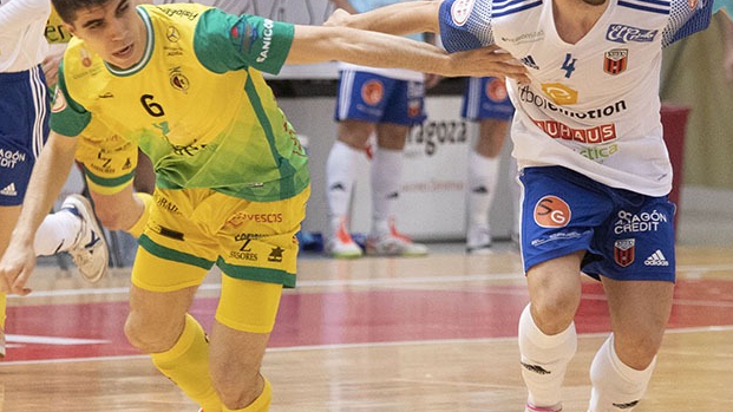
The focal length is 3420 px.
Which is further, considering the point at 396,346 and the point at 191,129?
the point at 396,346

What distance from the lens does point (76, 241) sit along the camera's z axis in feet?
51.5

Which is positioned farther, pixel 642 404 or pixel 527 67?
pixel 642 404

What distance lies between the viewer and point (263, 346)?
1088 cm

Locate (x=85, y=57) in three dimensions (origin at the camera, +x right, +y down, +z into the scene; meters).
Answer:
(-0.88, -0.46, 10.67)

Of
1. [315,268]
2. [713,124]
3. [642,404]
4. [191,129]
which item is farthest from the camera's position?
[713,124]

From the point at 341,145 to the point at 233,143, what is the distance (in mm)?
14010

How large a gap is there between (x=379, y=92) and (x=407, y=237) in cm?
297

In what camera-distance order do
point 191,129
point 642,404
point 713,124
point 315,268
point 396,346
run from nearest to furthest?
point 191,129 < point 642,404 < point 396,346 < point 315,268 < point 713,124

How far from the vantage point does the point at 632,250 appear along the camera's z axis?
10893 mm

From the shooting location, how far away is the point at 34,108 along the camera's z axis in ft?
51.4

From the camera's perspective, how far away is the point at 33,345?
1692 centimetres

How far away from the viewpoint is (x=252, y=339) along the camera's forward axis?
10718 mm

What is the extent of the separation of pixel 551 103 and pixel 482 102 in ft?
47.6

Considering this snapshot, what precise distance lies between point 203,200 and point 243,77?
44 cm

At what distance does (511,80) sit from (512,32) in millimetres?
302

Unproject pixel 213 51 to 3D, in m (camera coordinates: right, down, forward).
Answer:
(-0.46, -0.46, 10.20)

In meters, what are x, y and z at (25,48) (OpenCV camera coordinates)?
(-1.54, -0.71, 15.49)

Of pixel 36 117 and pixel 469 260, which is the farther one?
pixel 469 260

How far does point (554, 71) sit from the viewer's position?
10.8m

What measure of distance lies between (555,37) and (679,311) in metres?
9.46

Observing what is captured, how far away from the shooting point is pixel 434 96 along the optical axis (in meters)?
27.3

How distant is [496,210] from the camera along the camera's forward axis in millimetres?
28314
